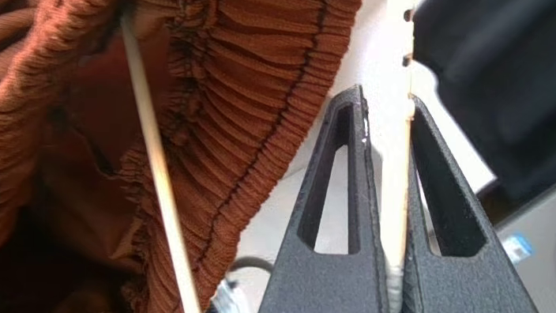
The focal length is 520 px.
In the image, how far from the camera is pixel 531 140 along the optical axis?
0.715 meters

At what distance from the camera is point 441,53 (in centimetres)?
75.2

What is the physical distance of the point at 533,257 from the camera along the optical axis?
1.340 metres

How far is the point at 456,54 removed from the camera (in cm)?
73.4

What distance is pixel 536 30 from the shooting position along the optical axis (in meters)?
0.667

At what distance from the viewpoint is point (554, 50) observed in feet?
2.180

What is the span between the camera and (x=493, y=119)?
2.423 feet
